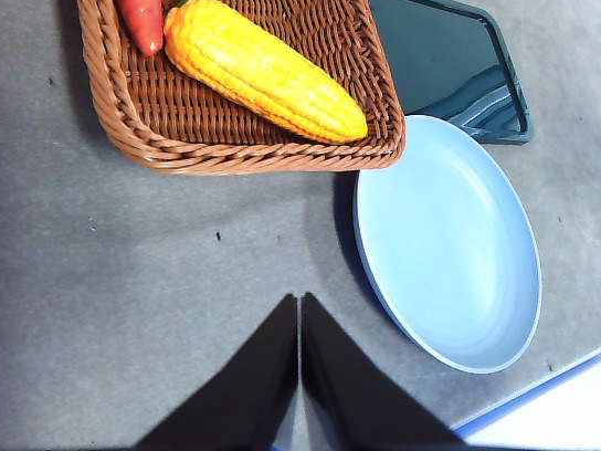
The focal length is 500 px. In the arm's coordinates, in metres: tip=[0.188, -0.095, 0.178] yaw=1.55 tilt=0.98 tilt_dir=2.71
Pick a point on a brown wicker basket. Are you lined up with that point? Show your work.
Brown wicker basket: at (137, 124)
Where the gripper would land if lowered straight down: (127, 387)
Gap right in the picture ~ -0.030 m
Gap up in the picture ~ 0.105 m
Picture right, in the arm's axes = (cos(yaw), sin(yaw)) = (cos(1.55), sin(1.55)) = (0.021, 1.000)
Picture up, in the arm's axes = (-sin(yaw), cos(yaw)) = (-1.000, 0.021)
Move = gap right * picture right + gap up * picture up = -0.030 * (0.021, 1.000) + 0.105 * (-1.000, 0.021) = (-0.106, -0.028) m
Goal = tip + move = (0.188, -0.095) + (-0.106, -0.028) = (0.082, -0.123) m
Distance to move = sqrt((-0.106)**2 + (-0.028)**2) = 0.110 m
Lined up (within 0.02 m)? 0.110 >= 0.02, so no
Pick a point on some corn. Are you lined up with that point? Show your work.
Corn: at (264, 70)
Where the gripper would land if lowered straight down: (127, 387)
Gap right in the picture ~ 0.033 m
Gap up in the picture ~ 0.169 m
Picture right, in the arm's axes = (cos(yaw), sin(yaw)) = (cos(1.55), sin(1.55)) = (0.021, 1.000)
Picture up, in the arm's axes = (-sin(yaw), cos(yaw)) = (-1.000, 0.021)
Move = gap right * picture right + gap up * picture up = 0.033 * (0.021, 1.000) + 0.169 * (-1.000, 0.021) = (-0.168, 0.037) m
Goal = tip + move = (0.188, -0.095) + (-0.168, 0.037) = (0.020, -0.058) m
Distance to move = sqrt((-0.168)**2 + 0.037**2) = 0.172 m
Lined up (within 0.02 m)? 0.172 >= 0.02, so no
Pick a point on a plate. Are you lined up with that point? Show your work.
Plate: at (447, 242)
Where the gripper would land if lowered straight down: (127, 387)
Gap right in the picture ~ 0.238 m
Gap up in the picture ~ 0.127 m
Picture right, in the arm's axes = (cos(yaw), sin(yaw)) = (cos(1.55), sin(1.55)) = (0.021, 1.000)
Picture up, in the arm's axes = (-sin(yaw), cos(yaw)) = (-1.000, 0.021)
Move = gap right * picture right + gap up * picture up = 0.238 * (0.021, 1.000) + 0.127 * (-1.000, 0.021) = (-0.122, 0.241) m
Goal = tip + move = (0.188, -0.095) + (-0.122, 0.241) = (0.066, 0.146) m
Distance to move = sqrt((-0.122)**2 + 0.241**2) = 0.270 m
Lined up (within 0.02 m)? 0.270 >= 0.02, so no
